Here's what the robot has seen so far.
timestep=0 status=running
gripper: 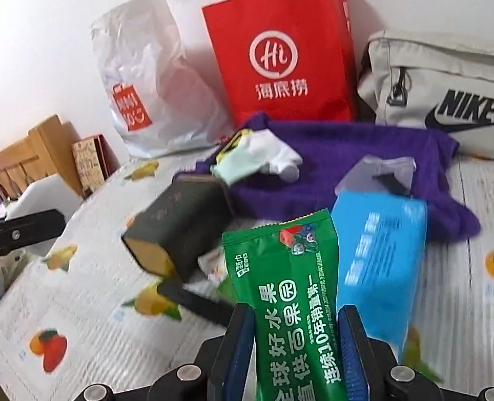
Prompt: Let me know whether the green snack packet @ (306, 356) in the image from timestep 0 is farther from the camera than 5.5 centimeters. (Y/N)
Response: Y

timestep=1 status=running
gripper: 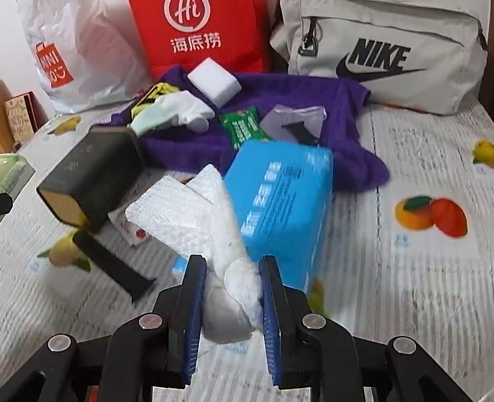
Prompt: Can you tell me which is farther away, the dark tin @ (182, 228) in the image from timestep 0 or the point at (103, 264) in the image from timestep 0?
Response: The point at (103, 264) in the image from timestep 0

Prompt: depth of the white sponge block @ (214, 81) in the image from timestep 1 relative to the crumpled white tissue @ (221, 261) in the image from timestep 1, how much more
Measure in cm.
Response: Around 32.1 centimeters

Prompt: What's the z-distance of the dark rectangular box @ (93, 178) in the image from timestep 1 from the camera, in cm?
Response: Around 28.9 centimeters

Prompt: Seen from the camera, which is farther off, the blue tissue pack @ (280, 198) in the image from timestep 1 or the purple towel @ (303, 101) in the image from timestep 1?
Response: The purple towel

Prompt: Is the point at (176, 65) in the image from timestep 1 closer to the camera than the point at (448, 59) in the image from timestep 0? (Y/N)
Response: N

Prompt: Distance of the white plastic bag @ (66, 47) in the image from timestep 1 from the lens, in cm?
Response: Around 41.7 centimeters

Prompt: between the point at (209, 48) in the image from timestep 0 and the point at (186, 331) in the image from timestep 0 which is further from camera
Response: The point at (209, 48) in the image from timestep 0

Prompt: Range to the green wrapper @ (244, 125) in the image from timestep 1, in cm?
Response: Around 39.9 centimeters

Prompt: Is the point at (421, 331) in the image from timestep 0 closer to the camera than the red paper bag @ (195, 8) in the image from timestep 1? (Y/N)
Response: Y

